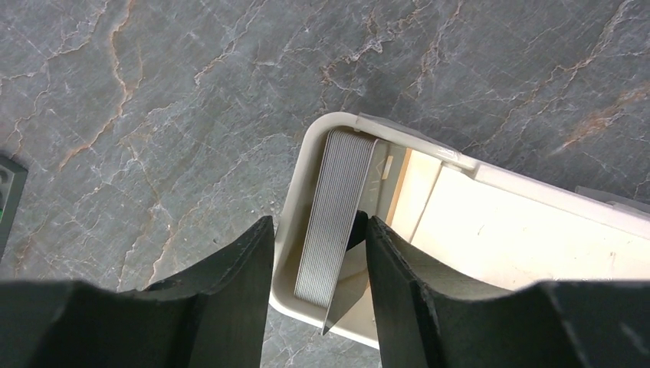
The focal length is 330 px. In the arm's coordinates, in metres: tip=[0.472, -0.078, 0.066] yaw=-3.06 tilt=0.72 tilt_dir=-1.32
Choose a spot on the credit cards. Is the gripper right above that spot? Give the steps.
Credit cards: pixel (333, 208)
Where the gripper would land: (319, 222)
Offset right in the image ≈ 0.008 m
Offset up in the image ≈ 0.007 m
Image right, in the arm's axes = (cos(yaw), sin(yaw)) = (cos(-3.06), sin(-3.06)) = (-0.997, -0.082)
Image up, in the arm's axes = (-sin(yaw), cos(yaw)) = (0.082, -0.997)
Move = offset right · image right + offset up · image up = 0.008 · (-0.997, -0.082) + 0.007 · (0.082, -0.997) = (-0.007, -0.008) m
New position = tip + move = (0.472, -0.078) + (-0.007, -0.008) = (0.465, -0.086) m
Distance to move = √((-0.007)² + (-0.008)²) = 0.011 m
Lined up (within 0.02 m)? 0.011 < 0.02, so yes
